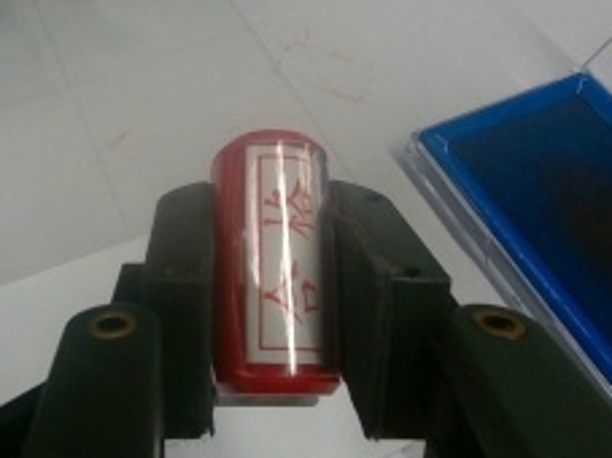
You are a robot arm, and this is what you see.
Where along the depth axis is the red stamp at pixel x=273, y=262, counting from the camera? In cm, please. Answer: 9.1 centimetres
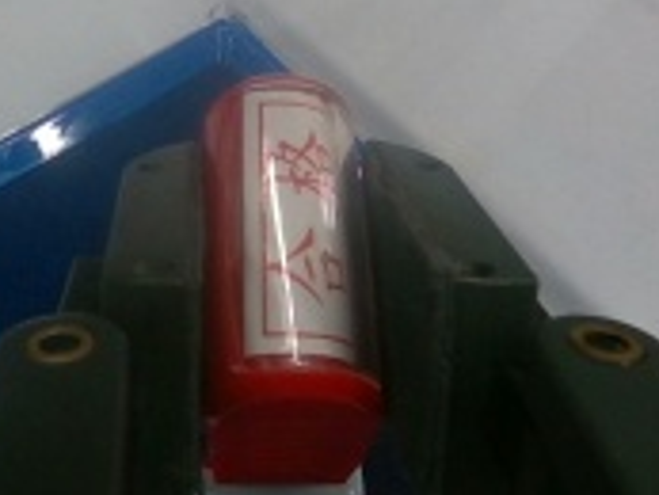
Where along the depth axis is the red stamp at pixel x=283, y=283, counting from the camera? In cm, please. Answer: 8.9 centimetres
